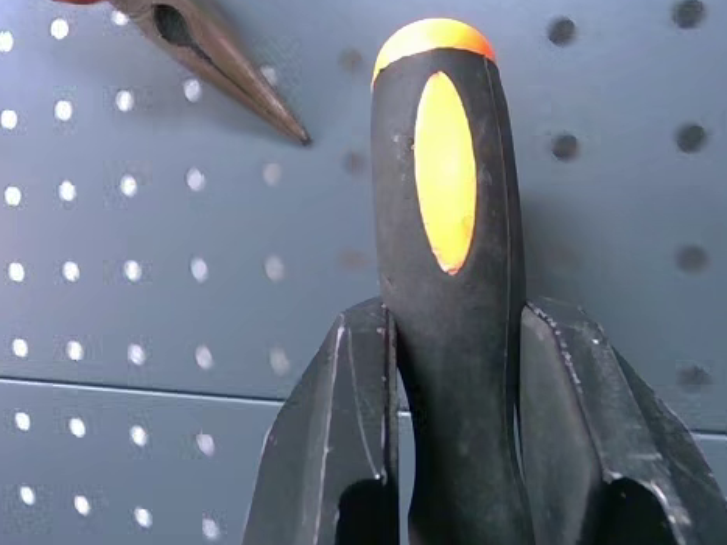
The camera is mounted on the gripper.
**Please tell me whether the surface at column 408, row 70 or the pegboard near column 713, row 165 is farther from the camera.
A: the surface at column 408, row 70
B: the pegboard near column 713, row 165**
B

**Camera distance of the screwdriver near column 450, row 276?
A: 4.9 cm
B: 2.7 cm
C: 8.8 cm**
C

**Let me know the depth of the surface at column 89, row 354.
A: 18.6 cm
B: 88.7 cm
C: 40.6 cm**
A

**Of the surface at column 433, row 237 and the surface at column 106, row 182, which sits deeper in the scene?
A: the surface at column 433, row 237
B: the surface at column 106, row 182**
B

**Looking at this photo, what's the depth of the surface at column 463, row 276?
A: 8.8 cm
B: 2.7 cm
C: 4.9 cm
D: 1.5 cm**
A

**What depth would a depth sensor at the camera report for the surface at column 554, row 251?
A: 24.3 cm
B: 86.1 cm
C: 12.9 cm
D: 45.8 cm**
C

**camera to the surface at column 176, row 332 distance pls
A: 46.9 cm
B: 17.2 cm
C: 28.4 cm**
B

